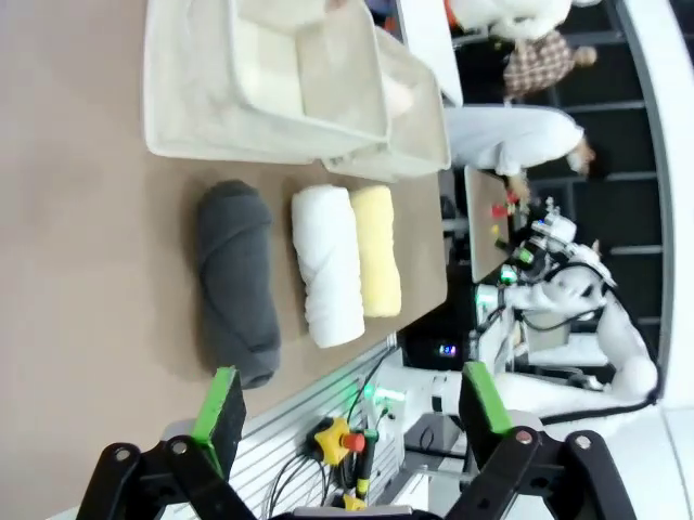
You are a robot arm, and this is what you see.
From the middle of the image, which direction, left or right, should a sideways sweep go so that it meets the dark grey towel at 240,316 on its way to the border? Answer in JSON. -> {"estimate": "left"}
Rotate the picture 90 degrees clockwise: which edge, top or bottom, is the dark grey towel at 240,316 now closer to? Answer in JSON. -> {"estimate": "top"}
